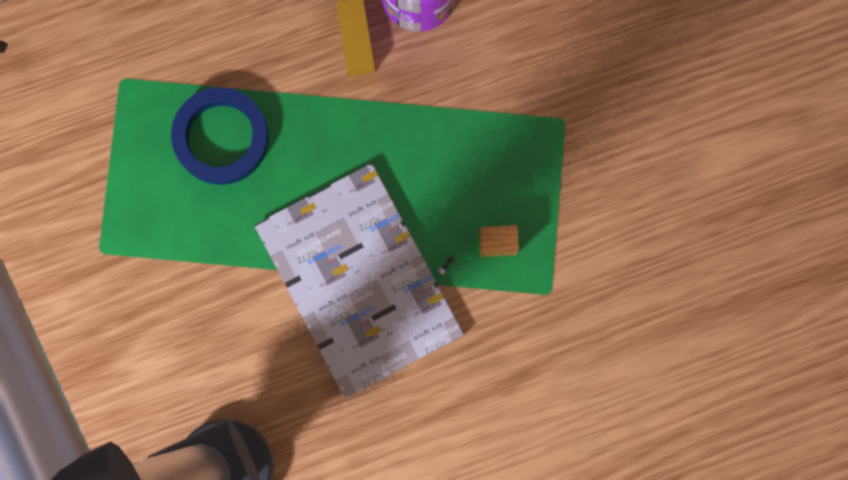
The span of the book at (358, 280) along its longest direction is 0.2 meters.
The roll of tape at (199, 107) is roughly 0.1 meters across.
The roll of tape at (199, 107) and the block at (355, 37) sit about 0.2 meters from each other.
